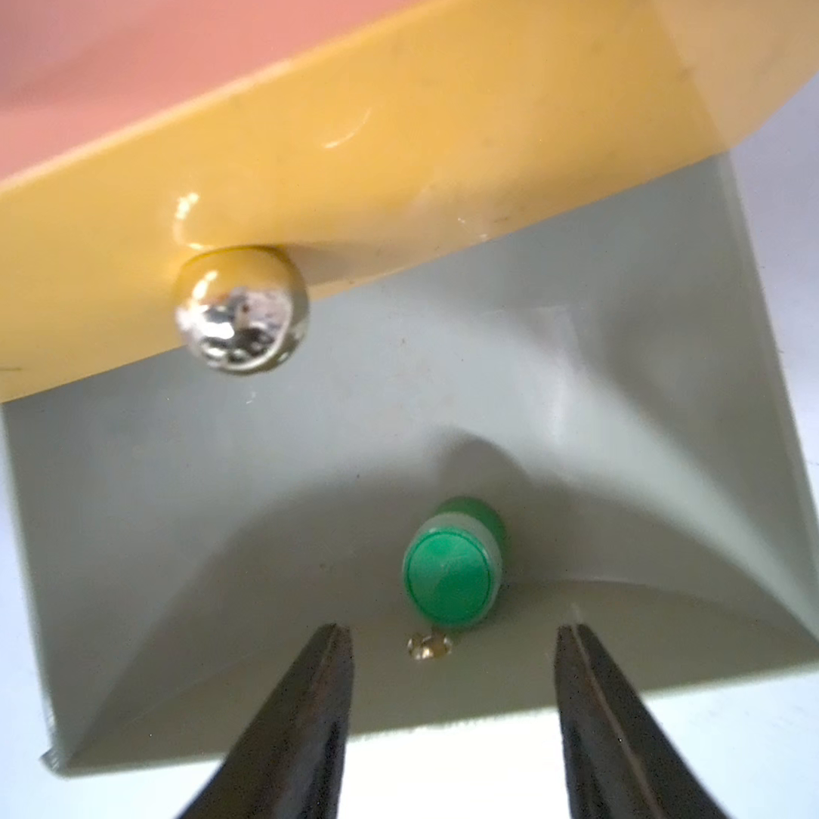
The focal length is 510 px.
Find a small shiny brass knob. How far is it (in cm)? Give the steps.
Position in the image: (242, 298)
Opposite edges: (241, 247), (241, 374)
Size in pixels = 374 - 247 = 127 px
Actual size ~ 2.0 cm
Distance from the camera = focal length * actual size / size in pixels = 510 * 2.0 / 127 = 8.0 cm
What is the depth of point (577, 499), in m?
0.202
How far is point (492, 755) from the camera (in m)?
0.222
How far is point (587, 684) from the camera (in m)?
0.077
